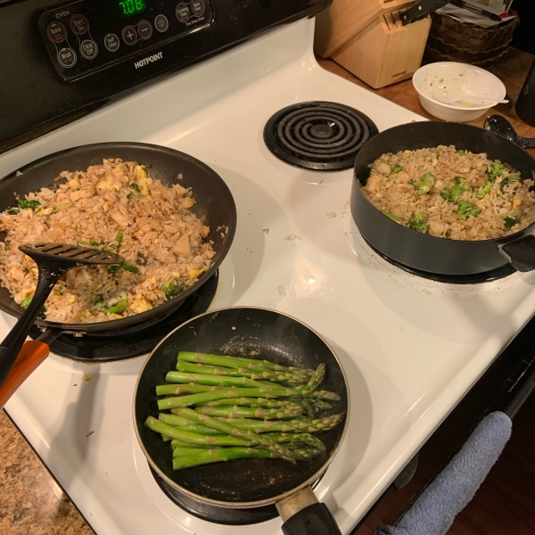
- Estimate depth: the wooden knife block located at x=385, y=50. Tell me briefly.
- 121.3 cm or so.
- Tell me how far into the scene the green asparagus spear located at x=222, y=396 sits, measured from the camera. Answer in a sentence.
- I'd say 81.1 cm.
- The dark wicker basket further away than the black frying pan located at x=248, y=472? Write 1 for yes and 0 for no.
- 1
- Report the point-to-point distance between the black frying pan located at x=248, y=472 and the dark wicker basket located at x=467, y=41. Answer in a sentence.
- It comes to 89.5 cm.
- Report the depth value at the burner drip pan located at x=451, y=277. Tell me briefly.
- Around 94.4 cm.
